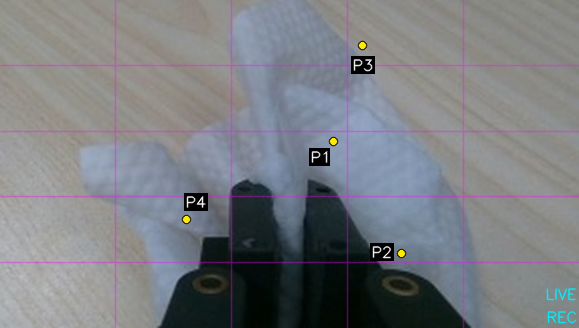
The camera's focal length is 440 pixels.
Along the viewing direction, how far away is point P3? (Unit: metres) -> 0.138 m
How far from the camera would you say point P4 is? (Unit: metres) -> 0.093 m
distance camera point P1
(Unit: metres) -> 0.110 m
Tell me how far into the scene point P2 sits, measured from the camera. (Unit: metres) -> 0.096 m
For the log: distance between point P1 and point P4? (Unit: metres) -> 0.041 m
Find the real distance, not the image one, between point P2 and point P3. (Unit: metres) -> 0.069 m
